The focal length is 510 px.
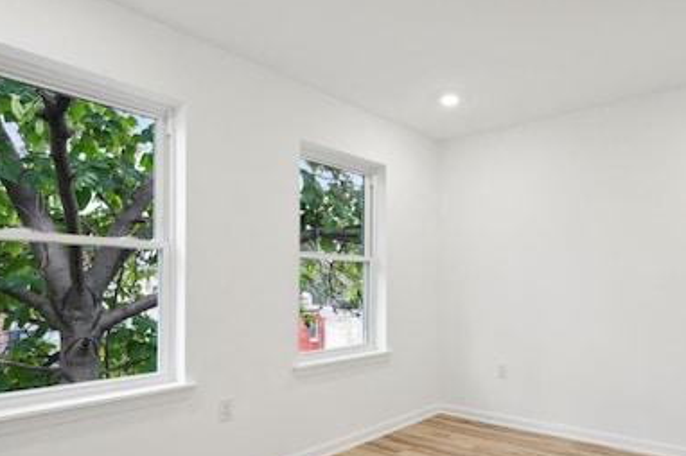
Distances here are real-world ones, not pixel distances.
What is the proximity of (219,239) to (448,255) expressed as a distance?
2.27 meters

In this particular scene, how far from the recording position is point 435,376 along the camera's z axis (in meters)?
4.44

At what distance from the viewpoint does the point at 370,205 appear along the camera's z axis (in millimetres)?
4177

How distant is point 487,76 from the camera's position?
10.9 ft

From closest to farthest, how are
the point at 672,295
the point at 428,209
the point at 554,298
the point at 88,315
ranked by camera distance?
the point at 88,315 → the point at 672,295 → the point at 554,298 → the point at 428,209

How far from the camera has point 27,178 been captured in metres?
2.41

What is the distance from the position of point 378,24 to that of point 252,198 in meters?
1.18

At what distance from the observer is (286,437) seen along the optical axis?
3.14 metres

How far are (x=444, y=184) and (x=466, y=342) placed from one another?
143 centimetres

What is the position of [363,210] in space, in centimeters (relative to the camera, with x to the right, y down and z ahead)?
(19, -12, 415)

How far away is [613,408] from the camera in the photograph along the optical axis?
3393 millimetres

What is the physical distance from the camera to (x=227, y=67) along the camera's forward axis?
3.09 meters

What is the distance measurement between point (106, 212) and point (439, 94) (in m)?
2.24

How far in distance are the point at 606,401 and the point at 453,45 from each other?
2.65 meters

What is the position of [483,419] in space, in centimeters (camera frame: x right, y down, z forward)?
(121, 163, 410)

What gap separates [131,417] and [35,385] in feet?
1.41

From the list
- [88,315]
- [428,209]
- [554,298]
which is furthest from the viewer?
[428,209]

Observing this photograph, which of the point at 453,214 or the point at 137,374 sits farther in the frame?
the point at 453,214

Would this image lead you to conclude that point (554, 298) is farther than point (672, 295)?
Yes

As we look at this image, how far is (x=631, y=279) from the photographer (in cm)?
342

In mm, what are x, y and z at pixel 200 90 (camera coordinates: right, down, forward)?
(-744, -716, 2946)

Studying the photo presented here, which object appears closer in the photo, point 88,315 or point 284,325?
point 88,315

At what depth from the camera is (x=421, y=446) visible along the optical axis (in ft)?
11.5
